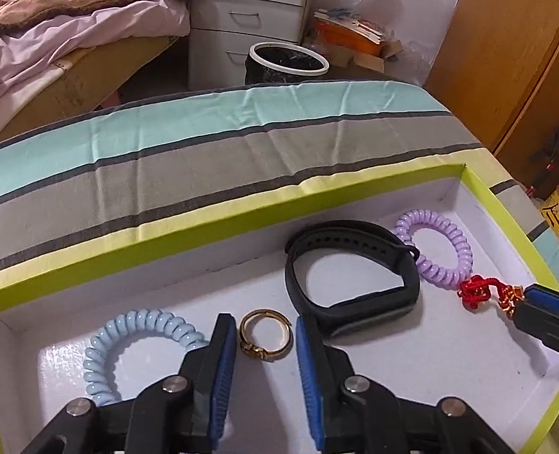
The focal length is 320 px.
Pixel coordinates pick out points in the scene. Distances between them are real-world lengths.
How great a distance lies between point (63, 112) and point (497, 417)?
2.699ft

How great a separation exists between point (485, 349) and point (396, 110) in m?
0.219

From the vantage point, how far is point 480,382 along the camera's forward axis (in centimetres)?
12.8

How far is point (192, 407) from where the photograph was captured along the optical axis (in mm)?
71

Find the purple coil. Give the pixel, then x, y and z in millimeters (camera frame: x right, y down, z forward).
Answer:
(434, 249), at (93, 12, 175)

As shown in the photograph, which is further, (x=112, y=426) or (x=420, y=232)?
(x=420, y=232)

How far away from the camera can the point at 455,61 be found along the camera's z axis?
1.027 m

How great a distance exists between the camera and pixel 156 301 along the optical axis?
0.422 feet

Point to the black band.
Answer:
[351, 287]

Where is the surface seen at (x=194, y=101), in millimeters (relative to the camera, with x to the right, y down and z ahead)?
(-64, -96, 223)

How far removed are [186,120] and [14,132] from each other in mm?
501

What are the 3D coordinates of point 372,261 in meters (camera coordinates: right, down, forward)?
(0.049, 0.018, 0.163)

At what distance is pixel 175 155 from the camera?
189mm

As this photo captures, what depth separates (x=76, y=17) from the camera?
54.6 cm

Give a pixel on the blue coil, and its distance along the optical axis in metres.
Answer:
(131, 350), 0.115 metres

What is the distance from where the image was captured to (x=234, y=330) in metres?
0.115

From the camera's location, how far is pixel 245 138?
0.208 meters

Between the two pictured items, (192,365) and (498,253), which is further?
(498,253)

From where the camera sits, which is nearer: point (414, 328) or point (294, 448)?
point (294, 448)

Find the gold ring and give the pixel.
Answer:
[265,335]

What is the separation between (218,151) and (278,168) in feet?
0.131
